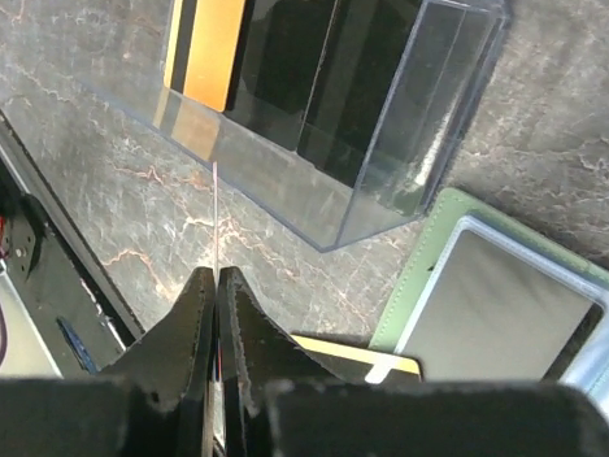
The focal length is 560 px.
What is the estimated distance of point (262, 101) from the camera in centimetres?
28.1

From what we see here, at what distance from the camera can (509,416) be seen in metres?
0.034

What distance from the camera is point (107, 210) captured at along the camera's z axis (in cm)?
41.5

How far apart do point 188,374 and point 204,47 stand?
250 mm

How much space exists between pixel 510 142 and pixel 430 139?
3.0cm

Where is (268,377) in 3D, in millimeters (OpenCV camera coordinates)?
(-5, 21, 78)

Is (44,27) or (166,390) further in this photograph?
(44,27)

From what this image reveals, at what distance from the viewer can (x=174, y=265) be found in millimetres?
369

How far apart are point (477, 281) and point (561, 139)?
0.061 metres

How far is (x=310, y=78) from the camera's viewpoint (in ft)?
0.849

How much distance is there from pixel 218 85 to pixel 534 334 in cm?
18.8

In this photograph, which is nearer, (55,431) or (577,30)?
(55,431)

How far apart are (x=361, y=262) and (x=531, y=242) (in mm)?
77

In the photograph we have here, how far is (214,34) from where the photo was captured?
0.288 meters

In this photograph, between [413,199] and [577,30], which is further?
[413,199]

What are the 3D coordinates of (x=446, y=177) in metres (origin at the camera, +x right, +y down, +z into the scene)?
(0.056, -0.021, 0.237)

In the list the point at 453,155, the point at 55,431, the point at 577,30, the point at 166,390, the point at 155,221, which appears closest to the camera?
the point at 55,431

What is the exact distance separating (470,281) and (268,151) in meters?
0.122

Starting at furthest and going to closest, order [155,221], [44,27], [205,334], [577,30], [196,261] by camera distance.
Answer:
[44,27], [155,221], [196,261], [577,30], [205,334]

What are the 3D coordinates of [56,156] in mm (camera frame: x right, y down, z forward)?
(-212, -62, 454)

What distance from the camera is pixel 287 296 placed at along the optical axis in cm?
30.5

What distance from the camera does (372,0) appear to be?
0.767ft

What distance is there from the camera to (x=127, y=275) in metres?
0.410
